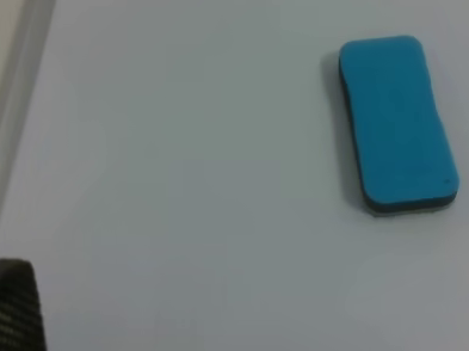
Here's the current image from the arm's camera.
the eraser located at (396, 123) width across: 47 mm
